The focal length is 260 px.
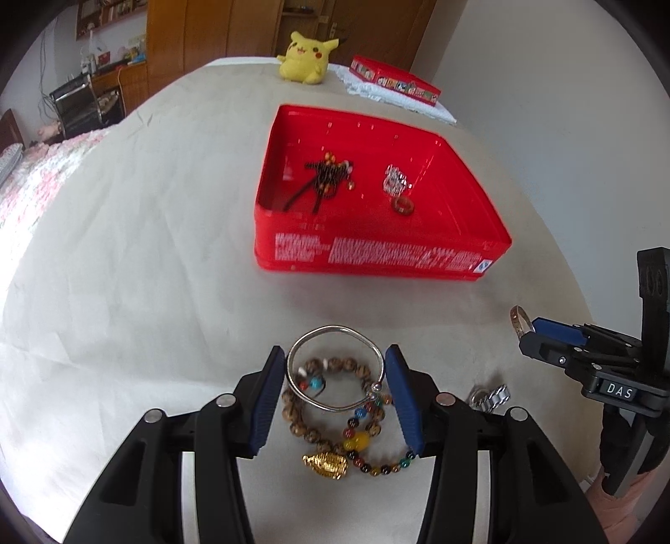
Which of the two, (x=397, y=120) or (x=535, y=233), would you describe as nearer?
(x=535, y=233)

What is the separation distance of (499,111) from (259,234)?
1.615 m

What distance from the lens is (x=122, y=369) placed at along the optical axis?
14.0cm

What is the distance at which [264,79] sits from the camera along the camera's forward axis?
1.701ft

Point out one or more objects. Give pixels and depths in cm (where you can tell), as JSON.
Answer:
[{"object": "silver chain", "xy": [396, 181]}, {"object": "open red tin", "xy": [377, 250], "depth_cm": 20.8}, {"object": "beaded bracelets", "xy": [302, 426]}, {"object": "gold charm", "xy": [327, 465], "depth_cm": 14.1}, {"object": "brown ring", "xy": [403, 205]}]

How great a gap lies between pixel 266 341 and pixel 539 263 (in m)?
0.444

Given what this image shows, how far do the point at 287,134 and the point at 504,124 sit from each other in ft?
4.607

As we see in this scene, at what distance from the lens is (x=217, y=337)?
177 mm

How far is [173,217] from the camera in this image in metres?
0.224

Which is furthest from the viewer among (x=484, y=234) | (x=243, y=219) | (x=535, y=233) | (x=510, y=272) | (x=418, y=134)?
(x=535, y=233)

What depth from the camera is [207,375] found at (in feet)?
0.526

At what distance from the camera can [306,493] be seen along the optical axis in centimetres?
13.1

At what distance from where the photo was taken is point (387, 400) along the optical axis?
175 mm

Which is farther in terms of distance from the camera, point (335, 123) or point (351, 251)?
point (335, 123)

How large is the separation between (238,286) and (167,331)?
71 millimetres

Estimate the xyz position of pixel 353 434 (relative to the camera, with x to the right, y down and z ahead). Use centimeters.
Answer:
(1.2, 10.0, 15.0)

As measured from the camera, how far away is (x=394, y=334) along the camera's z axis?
212mm

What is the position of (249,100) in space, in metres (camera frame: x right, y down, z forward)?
(-0.179, -0.385, 0.412)
